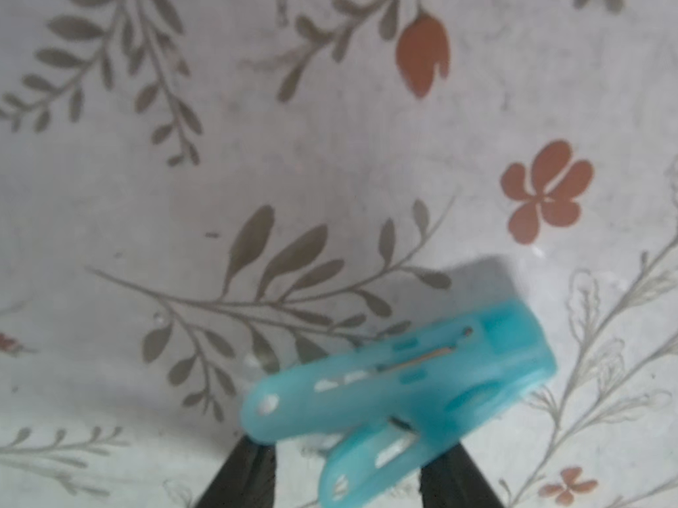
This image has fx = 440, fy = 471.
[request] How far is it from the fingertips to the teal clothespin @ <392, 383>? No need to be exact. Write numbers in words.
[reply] one inch
